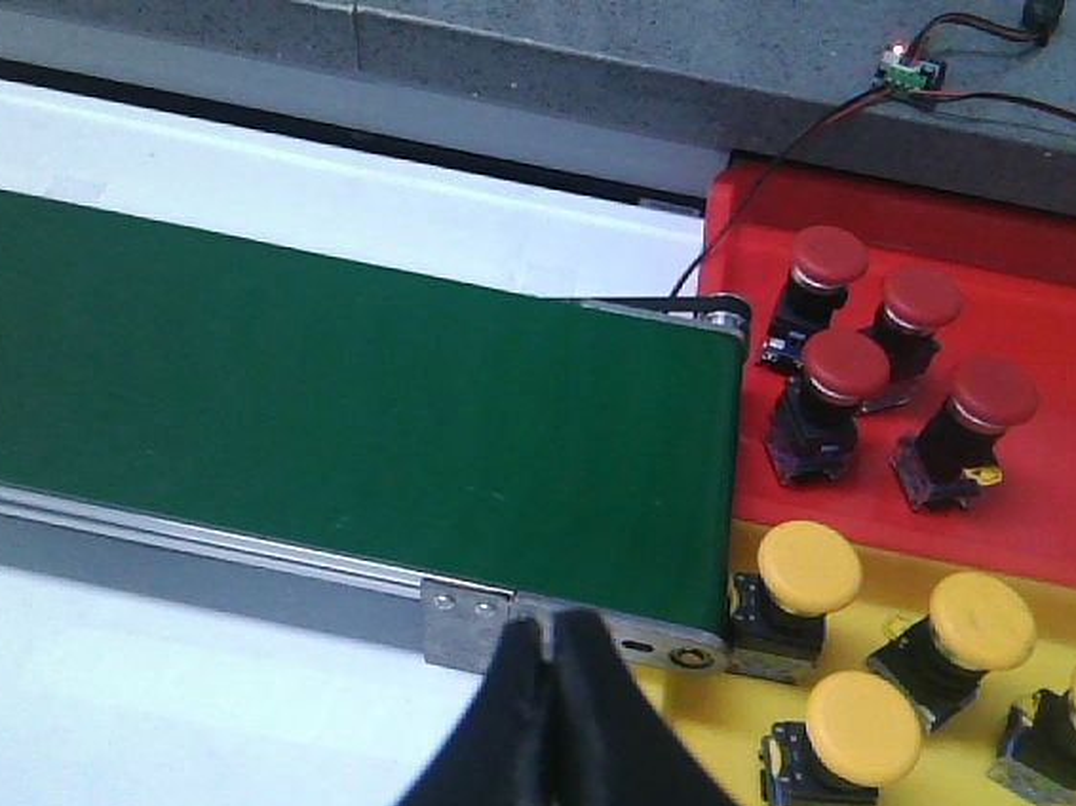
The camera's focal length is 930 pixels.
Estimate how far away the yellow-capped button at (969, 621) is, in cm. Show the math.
Real size ≈ 3.7 cm
Edge pixels: (930, 621), (1033, 621)
Size in pixels = 1033 - 930 = 103 px
Distance from the camera = focal length · real size / size in pixels = 930 · 3.7 / 103 = 33.4 cm
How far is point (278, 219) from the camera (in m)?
0.544
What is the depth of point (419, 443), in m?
0.373
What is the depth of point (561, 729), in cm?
8.9
